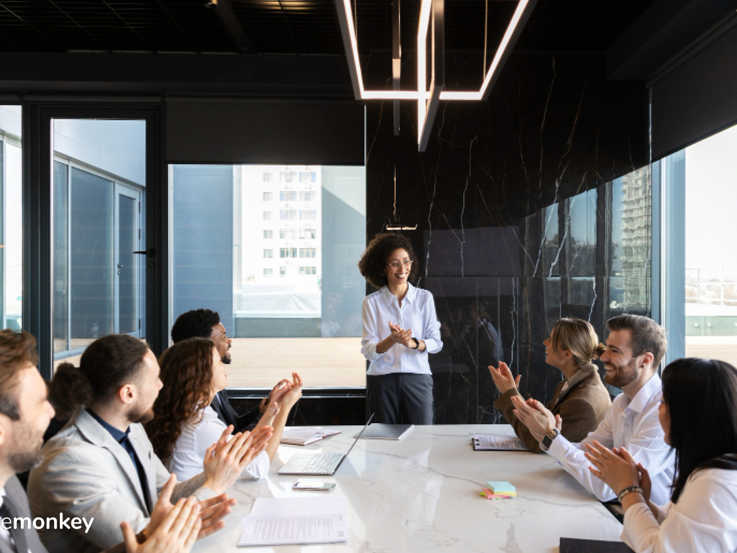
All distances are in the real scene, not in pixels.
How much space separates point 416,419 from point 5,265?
3.49m

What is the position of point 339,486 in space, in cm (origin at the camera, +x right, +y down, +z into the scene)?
(-10, 69, 209)

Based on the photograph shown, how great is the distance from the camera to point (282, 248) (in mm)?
5092

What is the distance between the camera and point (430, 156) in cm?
462

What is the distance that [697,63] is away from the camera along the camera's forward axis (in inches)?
147

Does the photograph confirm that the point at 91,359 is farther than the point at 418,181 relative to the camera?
No

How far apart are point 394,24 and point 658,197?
2924 millimetres

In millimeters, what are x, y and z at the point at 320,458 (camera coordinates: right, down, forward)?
(-178, 691, 2405)

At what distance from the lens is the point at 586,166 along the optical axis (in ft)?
15.0

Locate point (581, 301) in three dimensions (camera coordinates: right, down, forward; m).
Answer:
(1.59, 0.19, 4.59)

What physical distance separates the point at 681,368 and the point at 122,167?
4576mm

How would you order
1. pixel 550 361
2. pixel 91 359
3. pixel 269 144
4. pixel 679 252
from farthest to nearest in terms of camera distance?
pixel 269 144
pixel 679 252
pixel 550 361
pixel 91 359

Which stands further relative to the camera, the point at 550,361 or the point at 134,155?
the point at 134,155

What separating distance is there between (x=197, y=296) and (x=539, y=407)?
3377mm

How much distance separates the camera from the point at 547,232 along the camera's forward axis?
15.1ft

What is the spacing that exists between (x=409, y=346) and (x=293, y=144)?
2129 millimetres

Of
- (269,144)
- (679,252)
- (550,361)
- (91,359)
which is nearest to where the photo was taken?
(91,359)

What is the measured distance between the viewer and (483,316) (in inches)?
181

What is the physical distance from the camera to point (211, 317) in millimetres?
3258

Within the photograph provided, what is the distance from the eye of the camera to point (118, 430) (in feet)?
6.03

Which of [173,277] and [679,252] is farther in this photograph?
[173,277]

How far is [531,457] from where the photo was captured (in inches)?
94.4

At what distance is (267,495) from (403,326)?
6.32ft
